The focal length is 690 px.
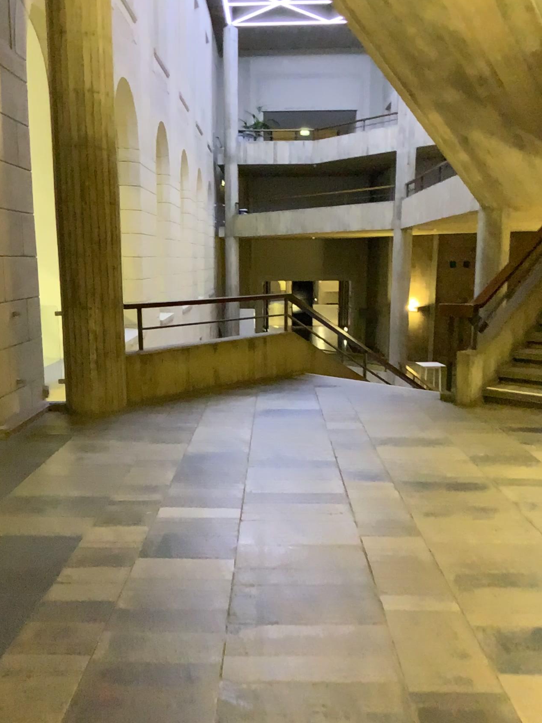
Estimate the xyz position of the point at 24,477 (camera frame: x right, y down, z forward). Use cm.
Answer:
(-152, 72, 421)

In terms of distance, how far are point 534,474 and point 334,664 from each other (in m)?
2.49

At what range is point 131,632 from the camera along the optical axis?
8.13ft

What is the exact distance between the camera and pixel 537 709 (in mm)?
2085

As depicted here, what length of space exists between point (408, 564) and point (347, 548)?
303mm

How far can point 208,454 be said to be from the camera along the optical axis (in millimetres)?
4726

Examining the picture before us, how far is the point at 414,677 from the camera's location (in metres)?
2.23

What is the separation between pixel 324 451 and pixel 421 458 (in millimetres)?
655

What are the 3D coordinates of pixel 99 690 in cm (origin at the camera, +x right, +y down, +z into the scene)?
(-54, 104, 215)

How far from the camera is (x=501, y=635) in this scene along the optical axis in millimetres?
2485

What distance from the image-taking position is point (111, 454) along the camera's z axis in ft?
15.5

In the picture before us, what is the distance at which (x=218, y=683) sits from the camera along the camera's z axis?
219cm

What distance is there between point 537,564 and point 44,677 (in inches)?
83.0

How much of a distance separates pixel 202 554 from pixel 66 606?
685mm

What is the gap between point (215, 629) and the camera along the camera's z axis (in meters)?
2.51

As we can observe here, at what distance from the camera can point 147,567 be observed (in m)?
2.99

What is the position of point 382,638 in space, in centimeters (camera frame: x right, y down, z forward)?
(40, 99, 245)
